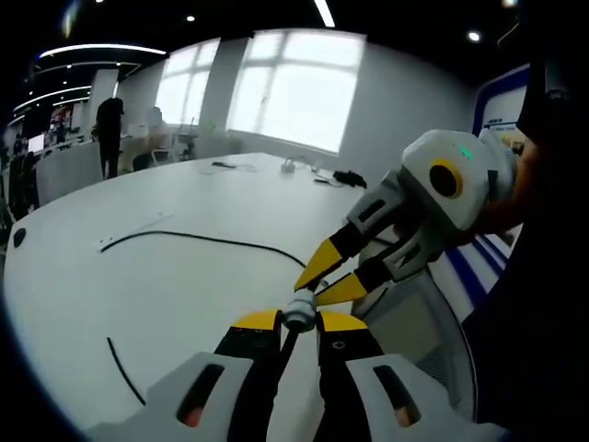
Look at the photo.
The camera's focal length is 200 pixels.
Question: i need the depth for pixel column 248, row 149
Answer: 9.1 ft.

Question: Where along the depth axis is pixel column 258, row 136, counting from the camera?
Answer: 8.7 ft.

Question: Is pixel column 455, row 183 nearer than 0.72 ft to the camera or not?
Answer: Yes.

Question: How far back from the lens is pixel column 299, row 77?
Answer: 7.0 ft.

Question: Could you check which is nearer to the camera, pixel column 359, row 191 or pixel column 276, row 285?
Answer: Pixel column 276, row 285.

